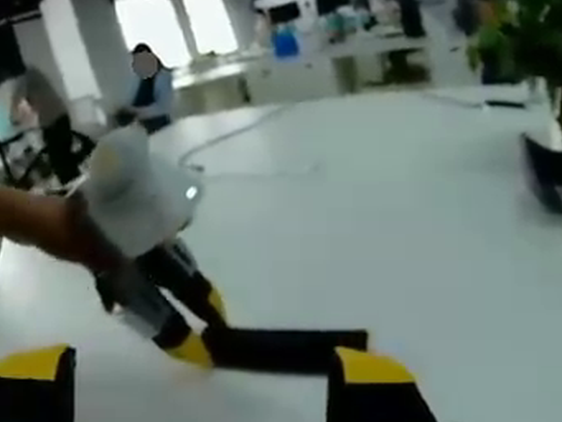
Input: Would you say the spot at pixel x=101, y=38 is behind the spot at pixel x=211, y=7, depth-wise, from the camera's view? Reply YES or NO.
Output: NO.
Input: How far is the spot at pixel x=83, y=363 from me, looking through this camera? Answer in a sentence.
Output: The range from the camera to the spot at pixel x=83, y=363 is 1.0 feet.
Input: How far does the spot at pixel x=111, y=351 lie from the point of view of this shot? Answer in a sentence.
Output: The camera depth at the spot at pixel x=111, y=351 is 1.0 feet.
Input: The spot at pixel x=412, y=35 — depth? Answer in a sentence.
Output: The spot at pixel x=412, y=35 has a depth from the camera of 8.5 feet.
